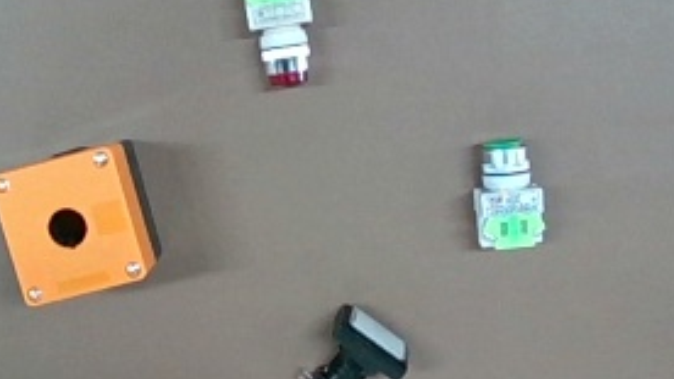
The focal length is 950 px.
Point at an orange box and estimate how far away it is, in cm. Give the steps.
Location: (72, 213)
Endpoints: (7, 243), (148, 205)
Apparent span = sqrt((148 - 7)^2 + (243 - 205)^2) = 146 px
Real span: about 8.1 cm
Distance = focal length * real span / apparent span = 950 * 8.1 / 146 = 52.7 cm
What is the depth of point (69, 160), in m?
0.520
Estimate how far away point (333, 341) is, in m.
0.599
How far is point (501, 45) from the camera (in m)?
0.572
